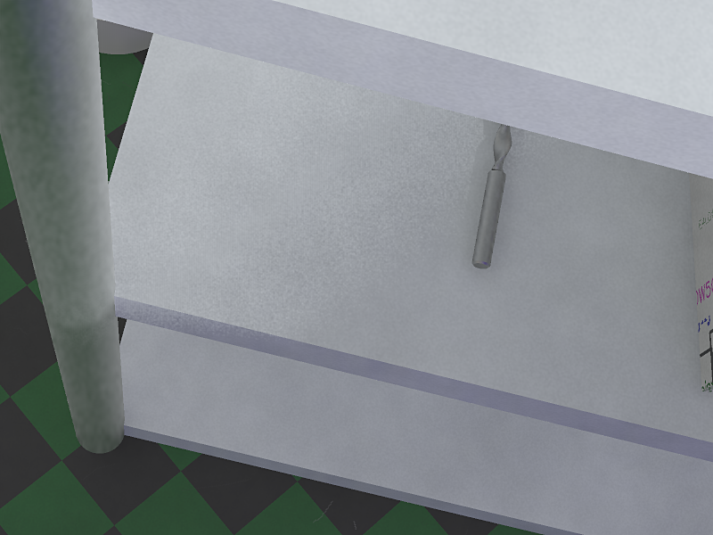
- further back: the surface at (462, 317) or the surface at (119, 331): the surface at (119, 331)
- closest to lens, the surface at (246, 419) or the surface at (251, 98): the surface at (251, 98)
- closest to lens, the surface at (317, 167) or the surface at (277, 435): the surface at (317, 167)
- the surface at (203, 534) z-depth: 18.9 inches
